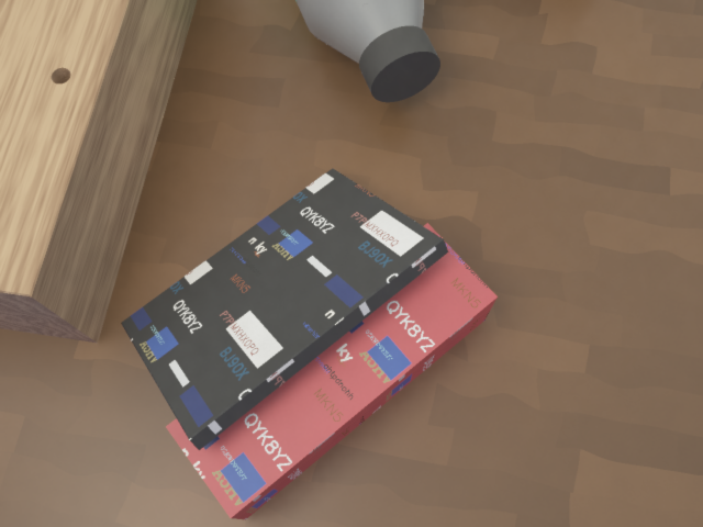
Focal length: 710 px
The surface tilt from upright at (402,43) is 89 deg.
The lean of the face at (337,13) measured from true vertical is 30 deg.
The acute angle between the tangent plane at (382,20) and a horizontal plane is 29 deg.
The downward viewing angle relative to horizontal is 69 deg.
